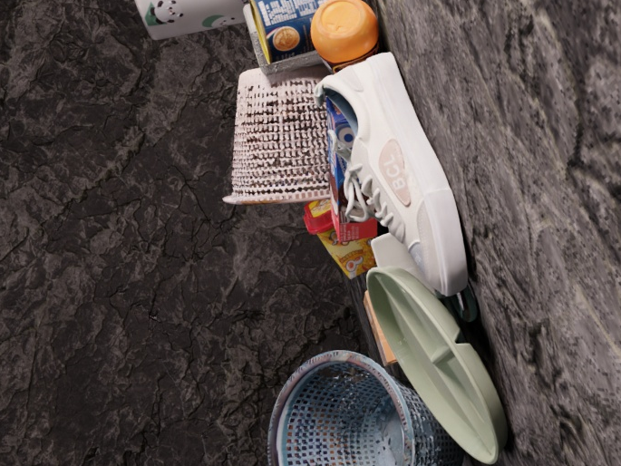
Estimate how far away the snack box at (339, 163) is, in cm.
106.5
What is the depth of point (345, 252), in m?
1.286
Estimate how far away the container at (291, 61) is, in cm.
114.6
